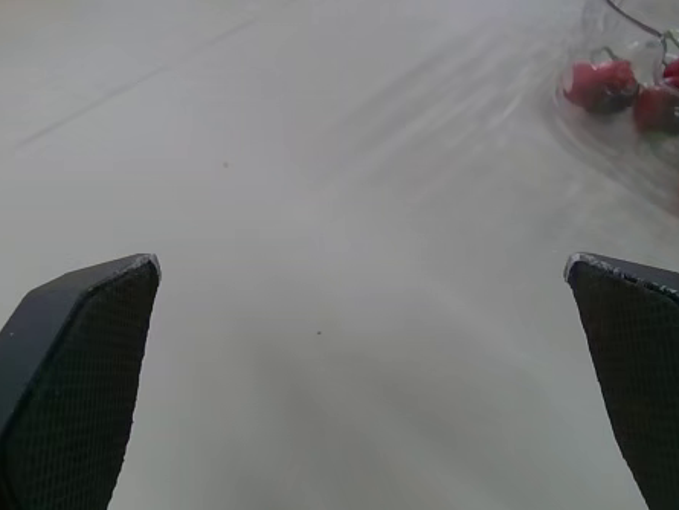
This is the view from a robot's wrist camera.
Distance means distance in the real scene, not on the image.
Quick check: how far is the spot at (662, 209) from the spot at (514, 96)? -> approximately 9.2 centimeters
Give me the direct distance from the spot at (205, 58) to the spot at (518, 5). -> approximately 19.7 centimeters
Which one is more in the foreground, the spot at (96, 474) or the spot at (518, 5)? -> the spot at (96, 474)
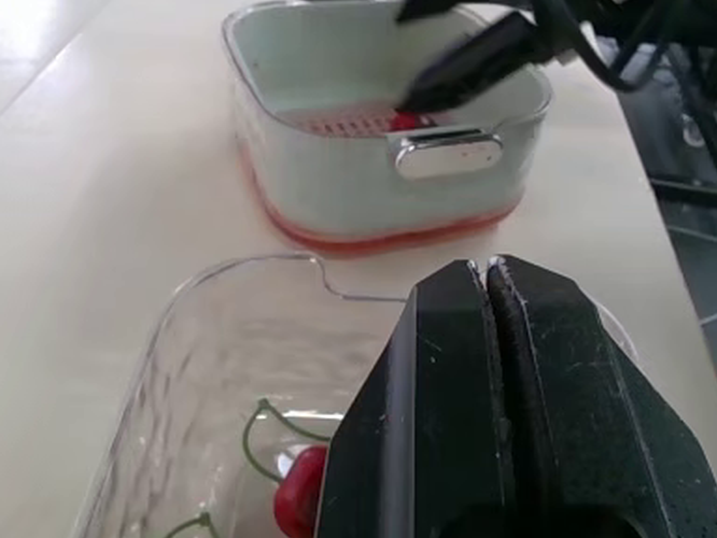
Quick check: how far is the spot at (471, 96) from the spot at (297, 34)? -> approximately 13.4 centimeters
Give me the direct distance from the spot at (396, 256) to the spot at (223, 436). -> approximately 12.7 centimeters
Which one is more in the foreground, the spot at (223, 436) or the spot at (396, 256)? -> the spot at (223, 436)
